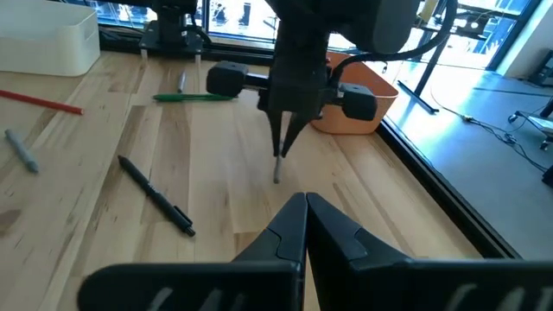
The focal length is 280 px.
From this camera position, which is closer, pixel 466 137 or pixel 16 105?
pixel 16 105

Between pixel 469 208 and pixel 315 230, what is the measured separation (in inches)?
13.69

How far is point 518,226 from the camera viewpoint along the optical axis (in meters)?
1.707

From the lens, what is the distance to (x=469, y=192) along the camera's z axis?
6.241 feet

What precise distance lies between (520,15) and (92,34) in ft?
18.410

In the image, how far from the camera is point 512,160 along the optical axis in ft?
7.837

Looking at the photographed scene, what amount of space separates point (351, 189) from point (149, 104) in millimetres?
331

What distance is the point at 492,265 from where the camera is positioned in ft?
0.115

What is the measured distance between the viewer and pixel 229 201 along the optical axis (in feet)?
1.018

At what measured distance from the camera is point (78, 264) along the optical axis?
22.5 cm

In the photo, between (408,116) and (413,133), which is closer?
(413,133)

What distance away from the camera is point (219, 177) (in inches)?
13.28

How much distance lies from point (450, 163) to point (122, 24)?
7.530ft

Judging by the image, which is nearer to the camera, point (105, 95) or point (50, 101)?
point (50, 101)

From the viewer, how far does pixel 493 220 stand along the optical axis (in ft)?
5.607

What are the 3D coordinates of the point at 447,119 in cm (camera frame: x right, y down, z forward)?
(167.6, -36.8, 282.8)

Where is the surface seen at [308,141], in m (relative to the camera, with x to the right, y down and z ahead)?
(0.042, -0.023, 0.437)

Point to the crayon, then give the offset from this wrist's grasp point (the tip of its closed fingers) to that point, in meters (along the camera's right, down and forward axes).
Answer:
(276,171), offset (-0.017, 0.001, 0.249)
